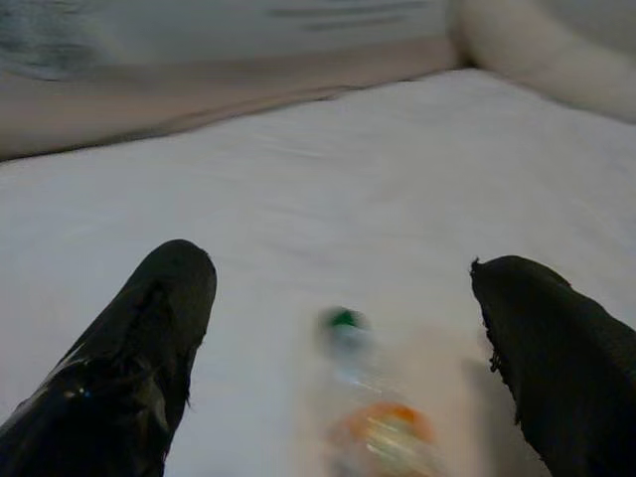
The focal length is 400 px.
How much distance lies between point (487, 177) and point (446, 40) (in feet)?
1.739

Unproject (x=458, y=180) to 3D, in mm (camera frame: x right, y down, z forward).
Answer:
(177, -68, 508)

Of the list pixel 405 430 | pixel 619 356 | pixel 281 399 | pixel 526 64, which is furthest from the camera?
pixel 526 64

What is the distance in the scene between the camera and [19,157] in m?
0.431

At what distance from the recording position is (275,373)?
0.265m

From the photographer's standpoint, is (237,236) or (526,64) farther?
(526,64)

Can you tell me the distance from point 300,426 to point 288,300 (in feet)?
0.318

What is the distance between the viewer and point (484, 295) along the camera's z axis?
99 millimetres

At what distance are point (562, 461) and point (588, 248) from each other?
429mm

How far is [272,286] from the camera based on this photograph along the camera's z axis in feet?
1.059

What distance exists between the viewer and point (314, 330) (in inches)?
11.48

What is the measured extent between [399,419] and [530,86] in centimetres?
88.7

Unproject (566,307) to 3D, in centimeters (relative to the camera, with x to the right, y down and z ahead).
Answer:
(4.5, 1.3, 7.2)

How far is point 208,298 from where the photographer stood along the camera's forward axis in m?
0.098

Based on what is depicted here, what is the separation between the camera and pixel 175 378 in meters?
0.073

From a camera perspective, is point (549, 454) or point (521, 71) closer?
point (549, 454)

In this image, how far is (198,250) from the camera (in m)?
0.101

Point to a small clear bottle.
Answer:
[363,402]
